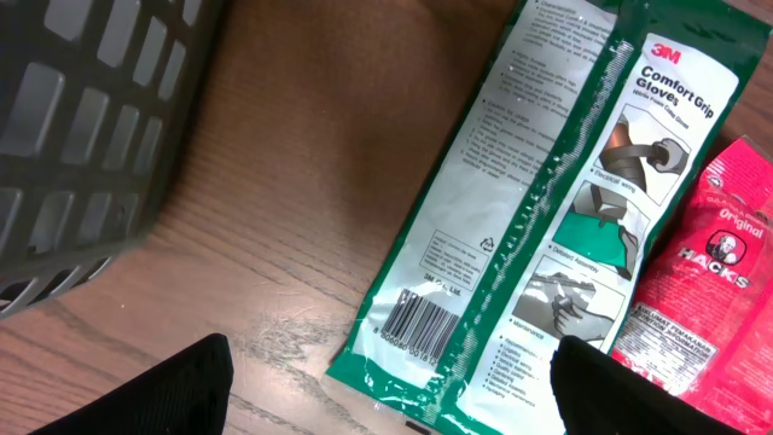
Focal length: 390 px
* **the packet at (564,170) from gripper fingertips:** 16.7 cm.
